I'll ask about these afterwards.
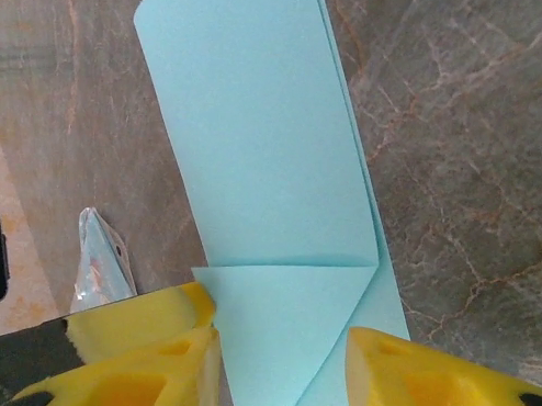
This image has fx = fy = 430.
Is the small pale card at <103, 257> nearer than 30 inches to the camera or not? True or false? true
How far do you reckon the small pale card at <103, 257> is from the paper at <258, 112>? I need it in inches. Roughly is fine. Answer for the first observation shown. roughly 9 inches
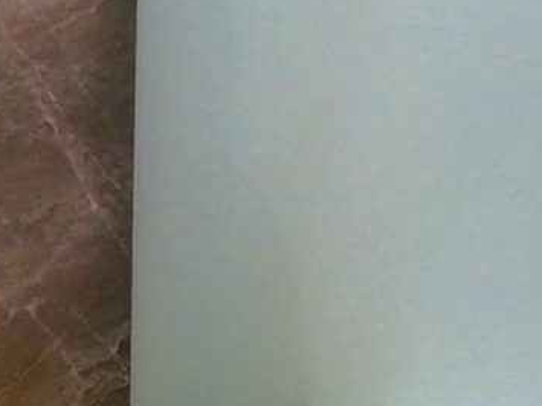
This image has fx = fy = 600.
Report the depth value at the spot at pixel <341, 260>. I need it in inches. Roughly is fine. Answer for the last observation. roughly 4 inches
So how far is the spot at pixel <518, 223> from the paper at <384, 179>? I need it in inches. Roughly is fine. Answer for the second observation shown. roughly 1 inch
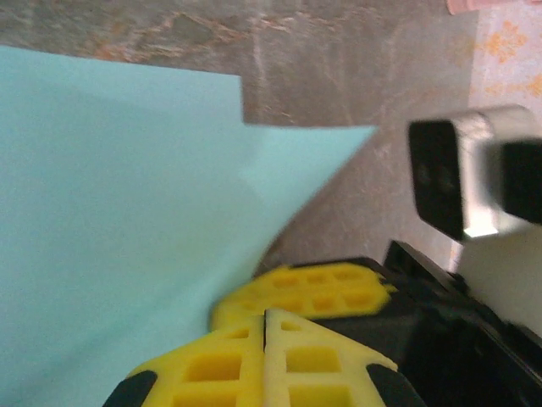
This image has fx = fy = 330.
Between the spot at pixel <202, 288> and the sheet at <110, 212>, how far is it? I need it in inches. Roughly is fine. roughly 2 inches
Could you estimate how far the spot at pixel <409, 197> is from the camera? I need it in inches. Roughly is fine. roughly 12 inches
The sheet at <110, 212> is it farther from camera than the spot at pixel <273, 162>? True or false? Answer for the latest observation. false
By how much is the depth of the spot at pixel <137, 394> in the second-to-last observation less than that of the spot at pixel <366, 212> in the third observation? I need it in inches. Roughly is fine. 6 inches
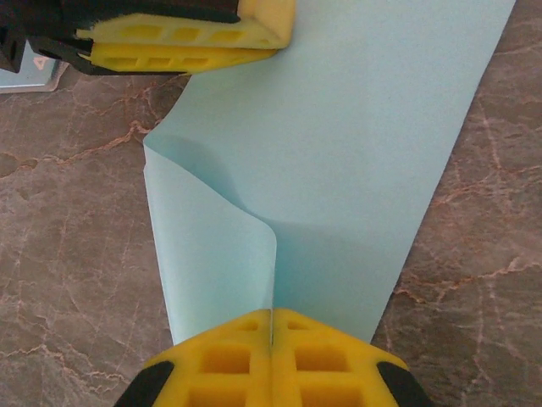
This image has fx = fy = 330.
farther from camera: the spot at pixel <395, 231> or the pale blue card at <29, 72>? the pale blue card at <29, 72>
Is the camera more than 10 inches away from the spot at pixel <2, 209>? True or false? false
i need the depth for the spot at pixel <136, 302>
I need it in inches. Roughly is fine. roughly 4 inches
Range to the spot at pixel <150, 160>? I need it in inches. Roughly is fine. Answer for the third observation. roughly 4 inches
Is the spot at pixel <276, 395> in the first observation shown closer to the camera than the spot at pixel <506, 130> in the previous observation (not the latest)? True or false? false
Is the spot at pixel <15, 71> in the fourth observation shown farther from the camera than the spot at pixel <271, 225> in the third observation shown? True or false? false
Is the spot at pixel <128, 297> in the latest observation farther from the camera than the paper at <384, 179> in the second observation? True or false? true
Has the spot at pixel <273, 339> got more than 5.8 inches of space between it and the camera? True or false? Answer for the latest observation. false
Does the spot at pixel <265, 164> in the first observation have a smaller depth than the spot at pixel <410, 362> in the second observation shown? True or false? false
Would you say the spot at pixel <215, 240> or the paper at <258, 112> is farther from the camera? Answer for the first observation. the spot at pixel <215, 240>
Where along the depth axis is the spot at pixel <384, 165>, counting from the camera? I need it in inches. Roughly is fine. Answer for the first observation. roughly 4 inches
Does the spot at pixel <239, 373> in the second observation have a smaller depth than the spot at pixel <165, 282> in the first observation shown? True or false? true
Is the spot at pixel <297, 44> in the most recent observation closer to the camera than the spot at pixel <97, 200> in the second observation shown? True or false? false
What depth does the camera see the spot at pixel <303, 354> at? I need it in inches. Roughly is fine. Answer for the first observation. roughly 6 inches
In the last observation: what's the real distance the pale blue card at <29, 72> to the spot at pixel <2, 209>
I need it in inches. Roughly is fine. roughly 3 inches
